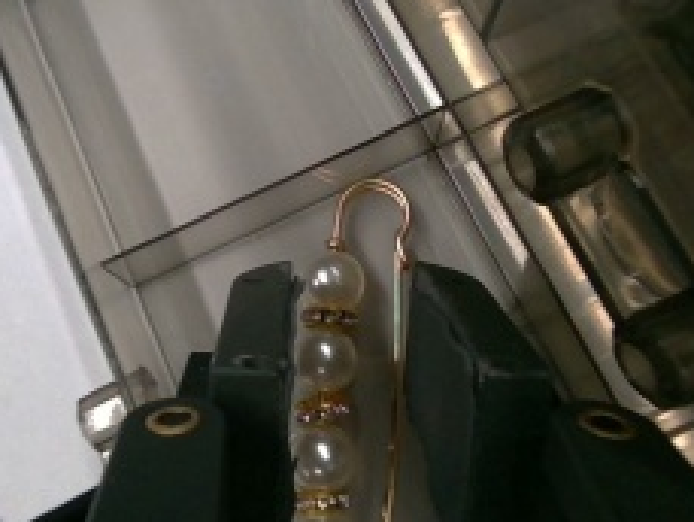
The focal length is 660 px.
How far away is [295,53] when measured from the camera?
0.455 ft

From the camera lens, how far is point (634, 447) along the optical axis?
0.064m

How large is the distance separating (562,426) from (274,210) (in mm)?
76

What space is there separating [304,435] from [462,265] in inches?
1.92

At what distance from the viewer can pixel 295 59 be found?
0.138 m

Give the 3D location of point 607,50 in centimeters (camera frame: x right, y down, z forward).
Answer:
(2.8, -2.3, 7.5)

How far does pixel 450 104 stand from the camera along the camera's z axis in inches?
5.10

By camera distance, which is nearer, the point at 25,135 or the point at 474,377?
the point at 474,377

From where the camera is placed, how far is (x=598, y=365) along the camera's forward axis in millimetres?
122

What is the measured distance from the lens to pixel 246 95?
5.36 inches

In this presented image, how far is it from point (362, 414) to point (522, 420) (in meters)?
0.044

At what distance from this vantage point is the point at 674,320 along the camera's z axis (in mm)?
73

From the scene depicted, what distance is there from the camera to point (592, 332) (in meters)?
0.121

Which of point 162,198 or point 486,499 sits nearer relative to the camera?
point 486,499

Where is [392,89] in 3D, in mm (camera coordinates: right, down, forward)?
(9, -35, 137)

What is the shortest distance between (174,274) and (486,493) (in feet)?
0.248
